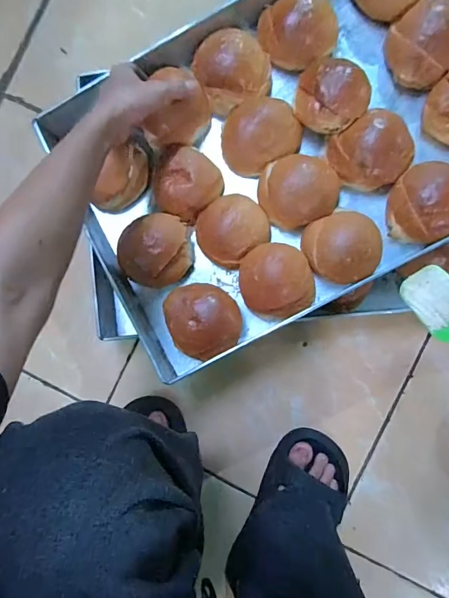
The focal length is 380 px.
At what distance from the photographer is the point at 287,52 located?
530 mm

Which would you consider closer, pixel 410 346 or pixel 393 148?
pixel 393 148

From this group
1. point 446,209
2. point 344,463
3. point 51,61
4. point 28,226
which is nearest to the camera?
point 28,226

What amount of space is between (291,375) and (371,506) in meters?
0.230

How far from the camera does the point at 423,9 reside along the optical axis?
0.508 meters

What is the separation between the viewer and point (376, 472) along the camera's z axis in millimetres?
570

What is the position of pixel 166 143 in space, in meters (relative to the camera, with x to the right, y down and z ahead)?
(-0.082, -0.219, 0.543)

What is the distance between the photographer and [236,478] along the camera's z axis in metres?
0.587

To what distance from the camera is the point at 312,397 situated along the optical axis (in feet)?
1.915

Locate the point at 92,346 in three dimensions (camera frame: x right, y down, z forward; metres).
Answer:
(-0.215, 0.078, 0.618)

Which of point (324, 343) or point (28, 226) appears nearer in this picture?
point (28, 226)

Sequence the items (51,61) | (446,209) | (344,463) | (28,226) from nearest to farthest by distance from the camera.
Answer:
(28,226) → (446,209) → (344,463) → (51,61)

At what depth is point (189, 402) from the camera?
602 mm

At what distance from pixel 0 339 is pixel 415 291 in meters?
0.347

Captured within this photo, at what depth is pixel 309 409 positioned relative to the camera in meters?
0.581

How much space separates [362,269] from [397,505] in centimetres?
36.9

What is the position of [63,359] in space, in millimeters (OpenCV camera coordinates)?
(-269, 102, 630)

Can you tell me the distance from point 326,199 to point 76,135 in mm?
310

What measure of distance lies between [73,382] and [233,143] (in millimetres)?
447

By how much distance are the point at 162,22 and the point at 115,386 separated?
1.996 feet

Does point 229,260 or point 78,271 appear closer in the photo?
point 229,260

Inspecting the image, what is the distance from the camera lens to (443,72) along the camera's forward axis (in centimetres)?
50.7

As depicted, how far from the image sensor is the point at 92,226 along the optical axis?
53.6 cm
